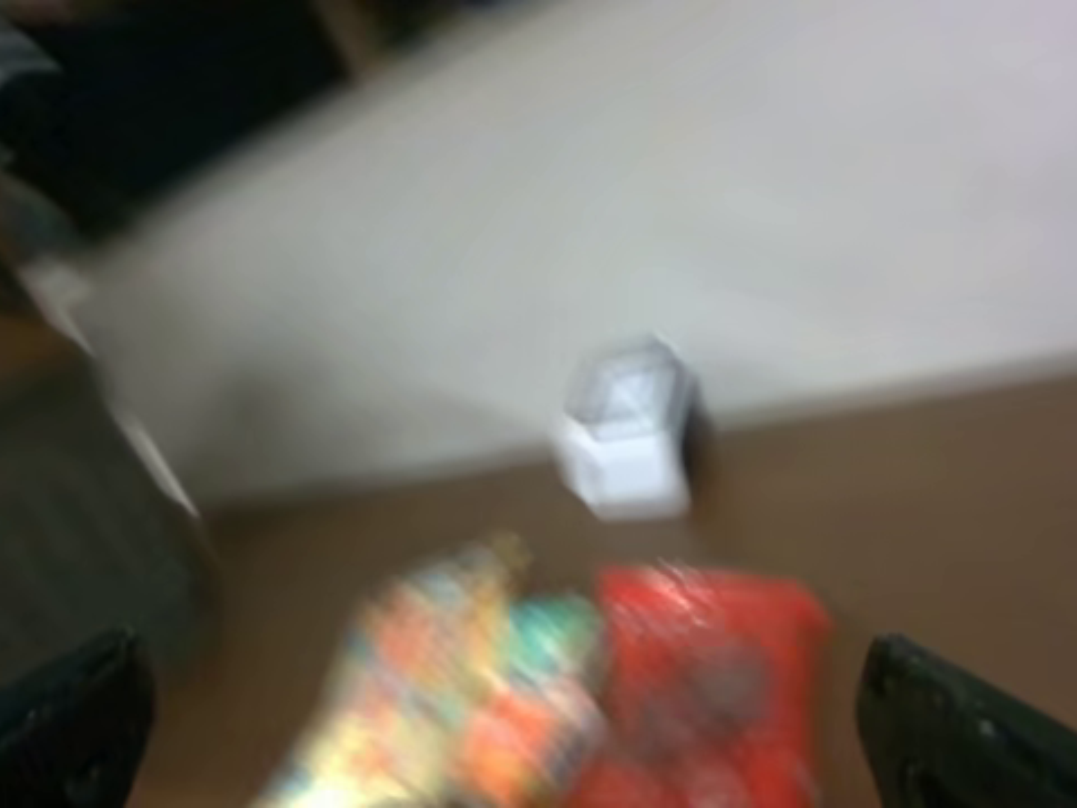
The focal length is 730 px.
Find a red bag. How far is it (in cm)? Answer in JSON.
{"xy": [716, 631], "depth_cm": 35.3}
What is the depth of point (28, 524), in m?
0.555
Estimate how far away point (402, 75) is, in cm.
65.0
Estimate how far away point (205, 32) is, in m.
0.733
